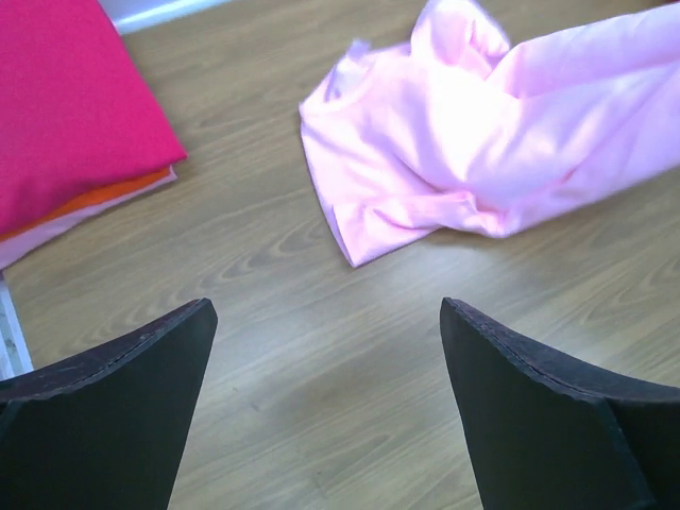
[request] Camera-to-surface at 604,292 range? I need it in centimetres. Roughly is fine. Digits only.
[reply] 45
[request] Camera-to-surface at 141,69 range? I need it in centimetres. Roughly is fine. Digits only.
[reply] 47
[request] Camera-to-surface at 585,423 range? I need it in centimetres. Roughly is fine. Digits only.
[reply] 6
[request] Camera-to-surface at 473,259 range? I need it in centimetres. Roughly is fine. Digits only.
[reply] 45
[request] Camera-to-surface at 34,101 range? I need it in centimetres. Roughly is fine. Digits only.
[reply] 38
